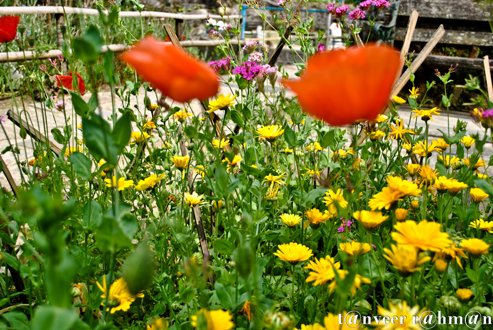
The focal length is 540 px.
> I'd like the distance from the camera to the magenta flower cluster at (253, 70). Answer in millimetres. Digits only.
953
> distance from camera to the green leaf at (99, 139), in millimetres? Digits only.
478
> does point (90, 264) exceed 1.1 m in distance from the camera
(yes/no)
no
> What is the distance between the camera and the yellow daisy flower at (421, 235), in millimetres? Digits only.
504
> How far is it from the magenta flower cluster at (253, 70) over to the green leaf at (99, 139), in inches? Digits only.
20.3
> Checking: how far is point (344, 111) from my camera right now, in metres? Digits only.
0.467
